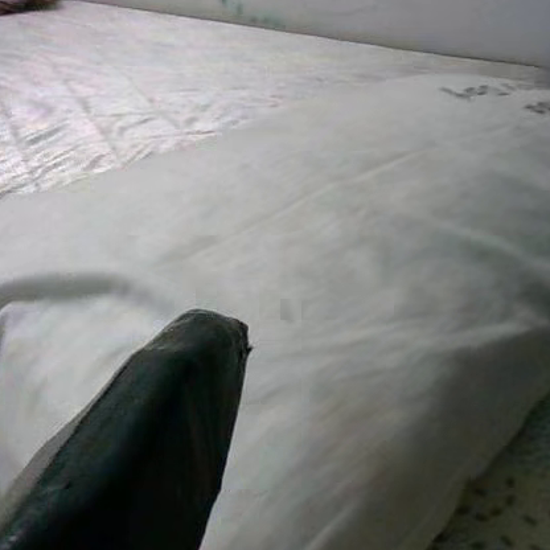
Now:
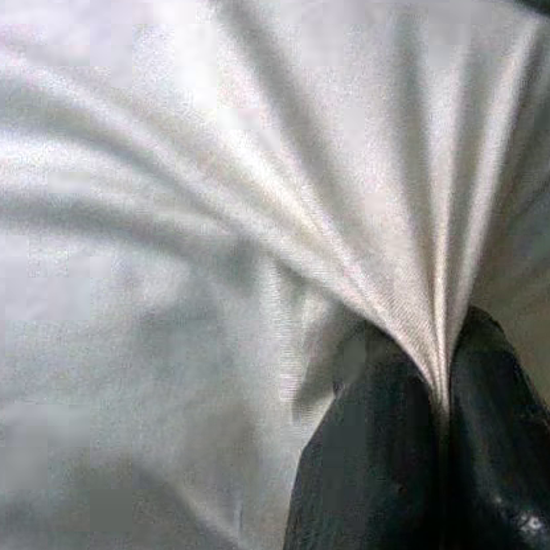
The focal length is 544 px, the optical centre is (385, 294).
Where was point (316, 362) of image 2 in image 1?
out of view
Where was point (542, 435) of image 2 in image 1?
on the gripper
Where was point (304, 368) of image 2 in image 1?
out of view
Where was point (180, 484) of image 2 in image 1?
out of view
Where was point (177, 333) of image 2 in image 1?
out of view
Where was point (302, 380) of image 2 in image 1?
out of view
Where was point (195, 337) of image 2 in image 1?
out of view
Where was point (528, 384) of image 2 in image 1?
on the gripper
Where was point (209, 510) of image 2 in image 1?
out of view
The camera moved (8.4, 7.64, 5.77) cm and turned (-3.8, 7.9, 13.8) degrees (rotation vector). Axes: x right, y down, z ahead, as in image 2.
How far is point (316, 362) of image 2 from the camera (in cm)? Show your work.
Match in image 1: out of view, so can't triangulate
Estimated depth ≈ 10.0 cm
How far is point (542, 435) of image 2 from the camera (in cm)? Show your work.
Match in image 1: it moves with the camera, so can't triangulate
Estimated depth ≈ 6.5 cm
